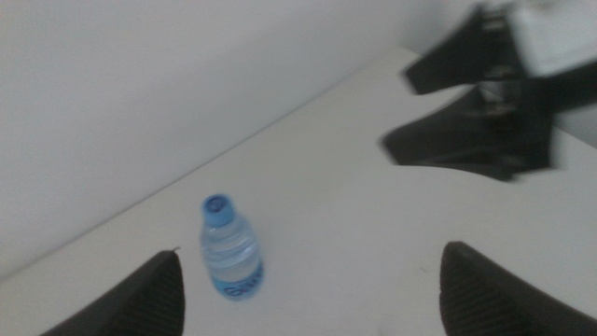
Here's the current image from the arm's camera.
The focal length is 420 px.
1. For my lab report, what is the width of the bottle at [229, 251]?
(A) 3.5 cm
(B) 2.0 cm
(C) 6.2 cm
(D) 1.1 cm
(C) 6.2 cm
